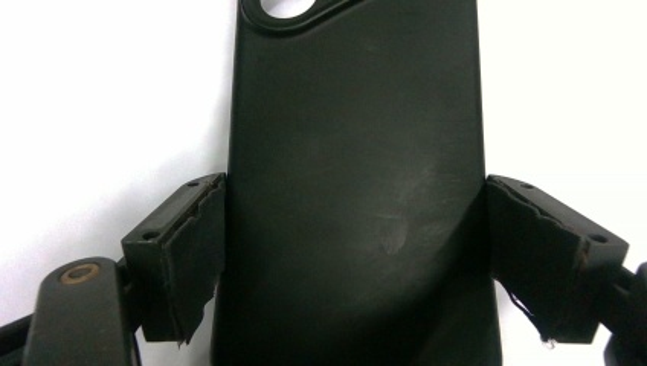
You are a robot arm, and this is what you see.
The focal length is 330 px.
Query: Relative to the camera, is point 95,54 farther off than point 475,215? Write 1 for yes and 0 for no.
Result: 1
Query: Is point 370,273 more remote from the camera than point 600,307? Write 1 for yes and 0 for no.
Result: 1
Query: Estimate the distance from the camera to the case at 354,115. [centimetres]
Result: 8.7 centimetres
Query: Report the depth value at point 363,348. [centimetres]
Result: 8.0 centimetres
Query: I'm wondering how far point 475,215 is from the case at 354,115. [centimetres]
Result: 4.0 centimetres
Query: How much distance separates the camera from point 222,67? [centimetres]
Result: 12.1 centimetres
